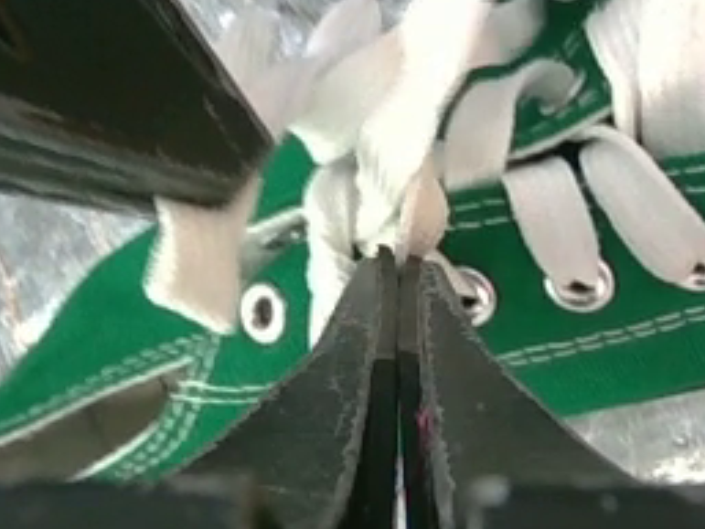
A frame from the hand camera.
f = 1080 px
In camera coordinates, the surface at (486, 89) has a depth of 0.156 meters.
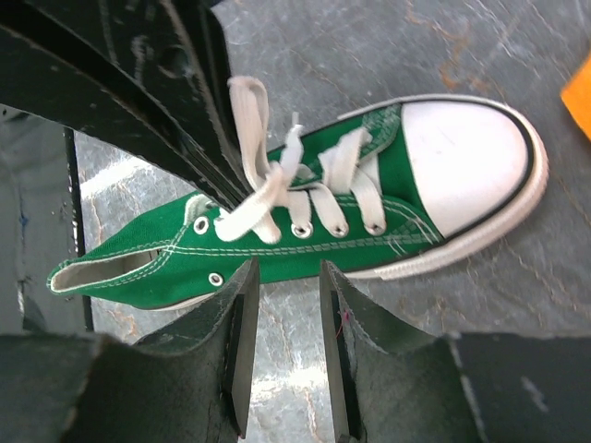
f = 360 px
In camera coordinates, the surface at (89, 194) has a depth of 0.305 meters.
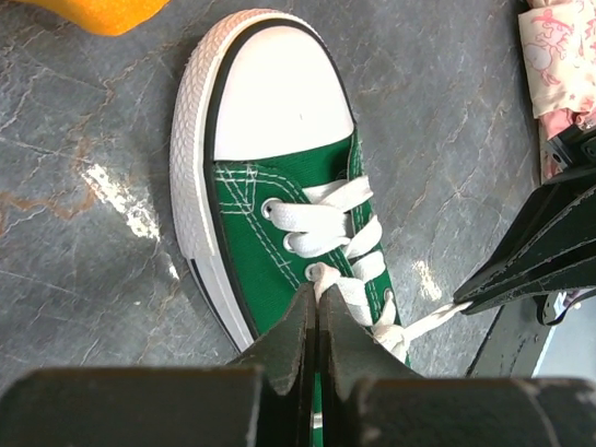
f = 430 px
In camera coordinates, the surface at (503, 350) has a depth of 0.399 meters.
